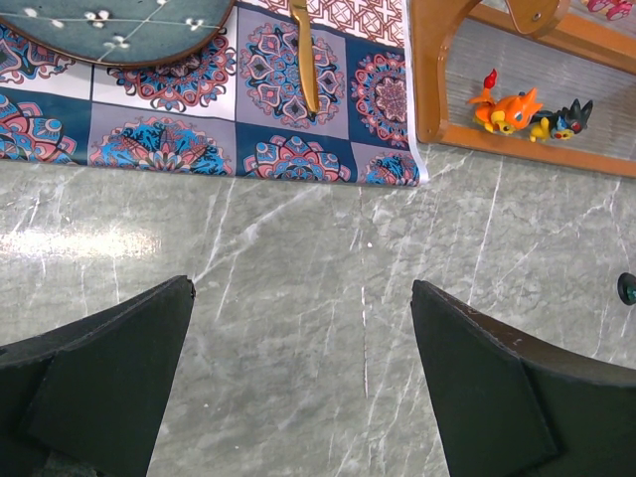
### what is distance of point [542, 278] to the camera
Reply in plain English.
Point [542, 278] appears at a camera distance of 48.5cm.

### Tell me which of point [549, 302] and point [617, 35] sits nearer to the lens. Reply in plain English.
When point [549, 302] and point [617, 35] are compared by distance to the camera, the closer is point [617, 35].

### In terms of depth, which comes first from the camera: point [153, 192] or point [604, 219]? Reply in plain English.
Depth-wise, of point [153, 192] and point [604, 219], the nearer is point [153, 192].

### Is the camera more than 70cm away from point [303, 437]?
no

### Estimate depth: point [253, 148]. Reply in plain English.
Point [253, 148] is at a depth of 34.8cm.

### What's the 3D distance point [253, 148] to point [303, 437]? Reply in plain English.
The direct distance between point [253, 148] and point [303, 437] works out to 26.1cm.

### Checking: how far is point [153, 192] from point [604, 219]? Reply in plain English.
The distance from point [153, 192] to point [604, 219] is 59.3cm.

